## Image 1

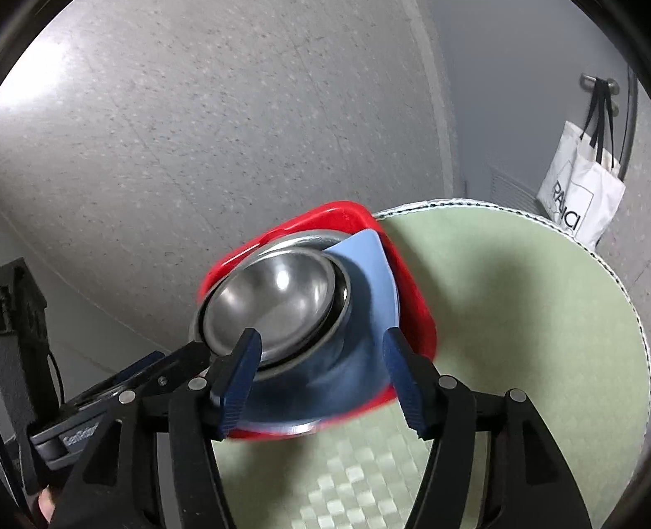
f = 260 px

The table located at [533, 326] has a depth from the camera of eighteen centimetres.
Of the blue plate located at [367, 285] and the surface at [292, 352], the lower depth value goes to the surface at [292, 352].
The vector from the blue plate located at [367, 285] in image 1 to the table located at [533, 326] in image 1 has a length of seventeen centimetres.
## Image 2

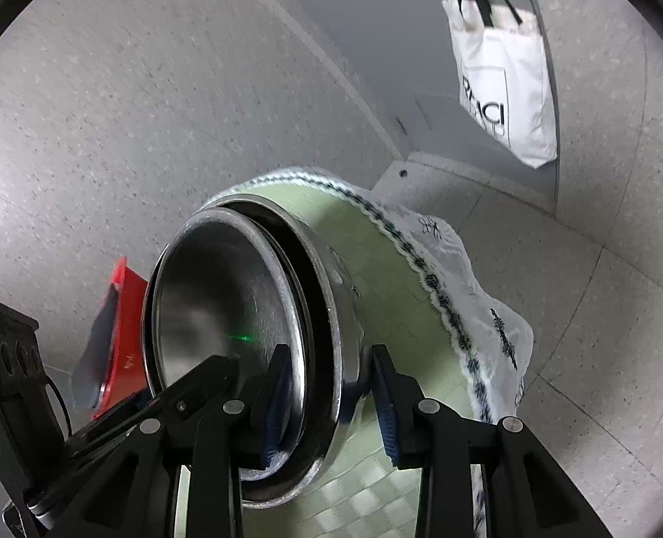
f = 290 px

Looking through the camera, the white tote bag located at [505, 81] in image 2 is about forty-one centimetres away.
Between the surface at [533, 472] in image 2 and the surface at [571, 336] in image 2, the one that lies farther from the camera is the surface at [571, 336] in image 2.
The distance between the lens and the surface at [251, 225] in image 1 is ninety-five centimetres.
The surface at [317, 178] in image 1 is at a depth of ninety-five centimetres.
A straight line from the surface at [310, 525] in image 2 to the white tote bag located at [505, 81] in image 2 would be seventy-two centimetres long.
